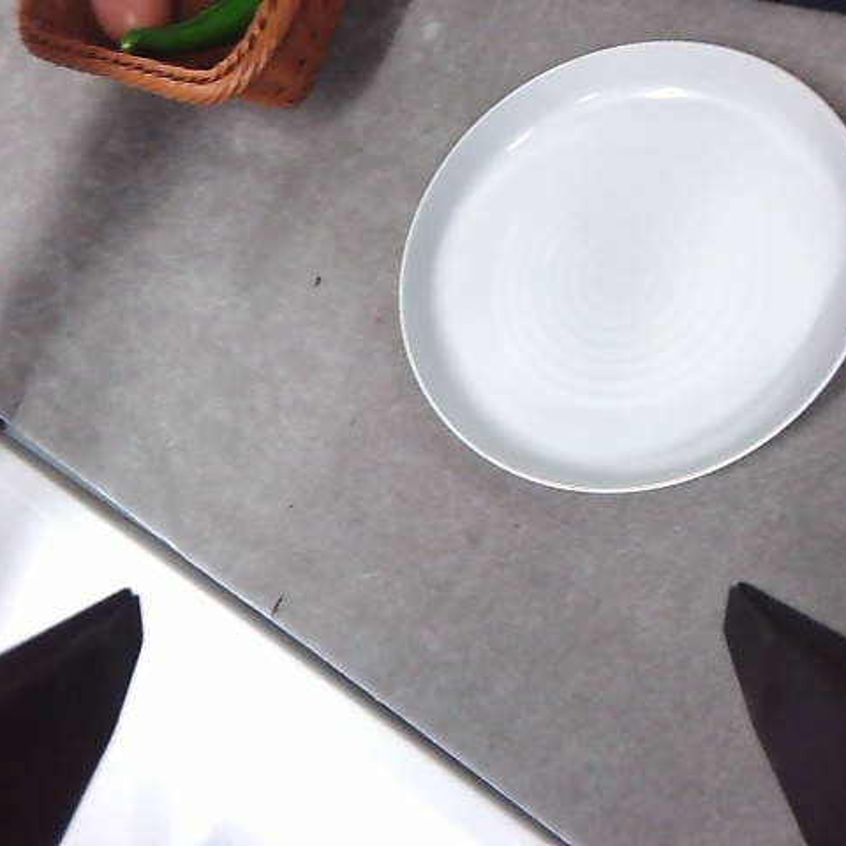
The displacement taking the woven brown wicker basket at 272,62 to the green vegetable at 147,39, expressed in the camera's left/right, up/down and forward/back, is 7 cm to the left, 2 cm up and 2 cm forward.
To align with the gripper, the plate at 640,268 must be shifted in the image frame to the left.
Along the image's vertical axis, the plate at 640,268 is displaced from the woven brown wicker basket at 272,62 in this direction: down.
